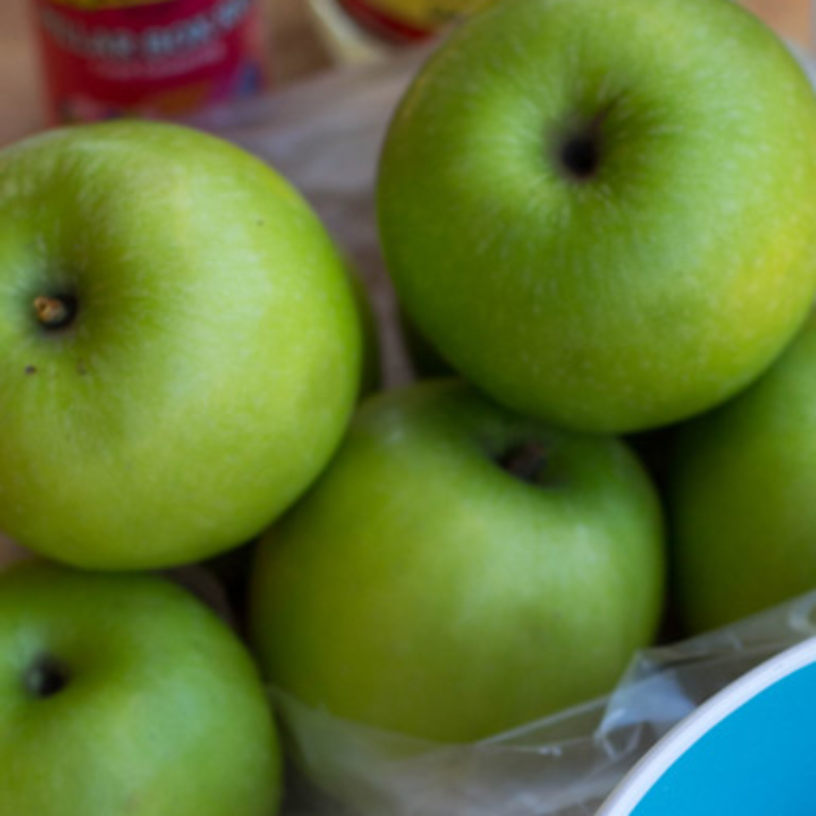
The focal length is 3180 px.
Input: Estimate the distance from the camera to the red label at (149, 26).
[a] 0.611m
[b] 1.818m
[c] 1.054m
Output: a
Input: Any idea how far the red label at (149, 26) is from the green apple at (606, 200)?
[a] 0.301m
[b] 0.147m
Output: b
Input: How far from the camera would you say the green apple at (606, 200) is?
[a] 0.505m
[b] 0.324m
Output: a
